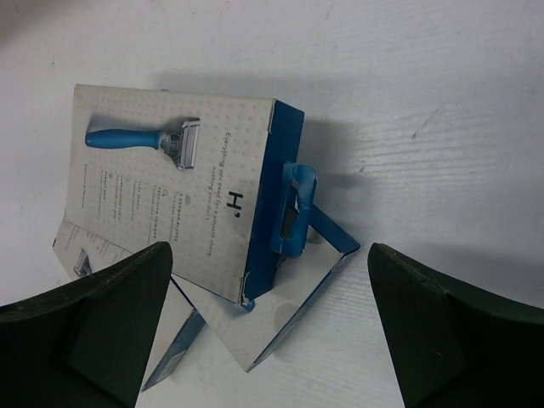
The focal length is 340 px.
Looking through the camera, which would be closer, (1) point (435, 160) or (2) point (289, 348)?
(1) point (435, 160)

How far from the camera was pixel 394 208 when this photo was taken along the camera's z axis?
201 millimetres

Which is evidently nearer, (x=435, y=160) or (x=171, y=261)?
(x=171, y=261)

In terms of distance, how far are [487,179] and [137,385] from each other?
18.7 centimetres

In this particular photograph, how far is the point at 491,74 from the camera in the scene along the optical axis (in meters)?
0.173

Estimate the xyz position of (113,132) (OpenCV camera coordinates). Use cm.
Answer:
(-10.8, -4.9, 22.9)

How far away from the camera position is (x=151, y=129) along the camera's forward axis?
8.33 inches

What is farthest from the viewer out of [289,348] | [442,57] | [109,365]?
[289,348]

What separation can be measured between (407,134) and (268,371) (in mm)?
197

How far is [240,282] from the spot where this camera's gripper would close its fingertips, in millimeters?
41

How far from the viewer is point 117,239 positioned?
0.775 feet

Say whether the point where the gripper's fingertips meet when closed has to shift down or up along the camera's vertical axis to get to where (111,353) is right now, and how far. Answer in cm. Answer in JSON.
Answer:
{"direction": "down", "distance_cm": 2.5}

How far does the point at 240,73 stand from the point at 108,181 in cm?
12.7

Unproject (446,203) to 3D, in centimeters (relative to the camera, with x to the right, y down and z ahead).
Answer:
(9.9, 0.0, 18.6)

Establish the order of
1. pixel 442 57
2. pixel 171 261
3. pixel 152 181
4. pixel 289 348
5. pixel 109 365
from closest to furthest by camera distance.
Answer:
pixel 109 365 → pixel 171 261 → pixel 442 57 → pixel 152 181 → pixel 289 348

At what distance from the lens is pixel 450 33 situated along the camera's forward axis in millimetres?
182

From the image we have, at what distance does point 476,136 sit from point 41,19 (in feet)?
1.679

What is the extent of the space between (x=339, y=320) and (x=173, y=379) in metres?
0.186

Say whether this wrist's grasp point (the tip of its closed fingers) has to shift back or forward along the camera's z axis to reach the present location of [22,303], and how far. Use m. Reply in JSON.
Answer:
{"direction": "back", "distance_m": 0.067}

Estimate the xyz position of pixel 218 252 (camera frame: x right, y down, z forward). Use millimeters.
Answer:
(-29, 27, 187)

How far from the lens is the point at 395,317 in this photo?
0.116m

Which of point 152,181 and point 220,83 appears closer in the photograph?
point 152,181

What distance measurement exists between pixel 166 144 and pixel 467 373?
185mm

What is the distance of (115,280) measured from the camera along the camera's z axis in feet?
0.321

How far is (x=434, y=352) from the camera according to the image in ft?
0.287

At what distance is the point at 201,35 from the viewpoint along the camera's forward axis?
0.279 m

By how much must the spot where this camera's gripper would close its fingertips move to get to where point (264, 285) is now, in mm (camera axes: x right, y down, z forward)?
(0, 30, 48)
